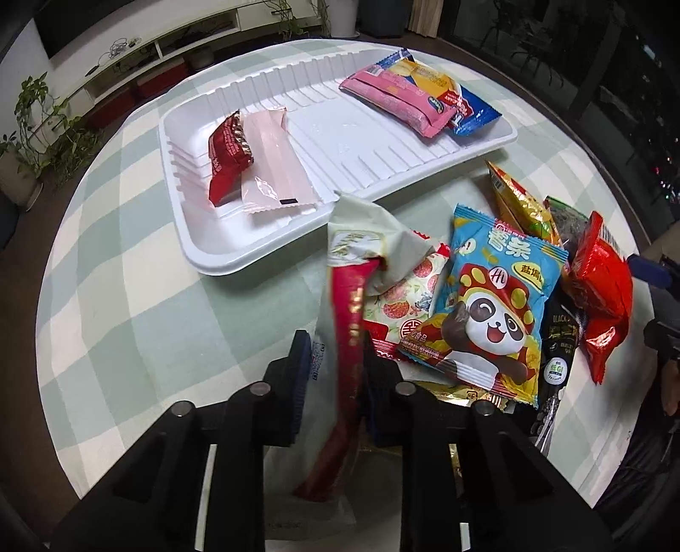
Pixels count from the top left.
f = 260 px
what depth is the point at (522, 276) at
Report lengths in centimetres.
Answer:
Around 13.3 centimetres.
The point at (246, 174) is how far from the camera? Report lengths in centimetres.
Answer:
Approximately 17.6 centimetres.
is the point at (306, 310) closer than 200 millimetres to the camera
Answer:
yes
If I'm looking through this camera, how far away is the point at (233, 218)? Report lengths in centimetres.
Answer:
The point at (233, 218) sits about 18.4 centimetres away.
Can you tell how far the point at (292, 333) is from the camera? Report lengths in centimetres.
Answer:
15.1 centimetres from the camera.
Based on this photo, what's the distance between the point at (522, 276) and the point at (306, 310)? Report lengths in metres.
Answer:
approx 0.138 metres
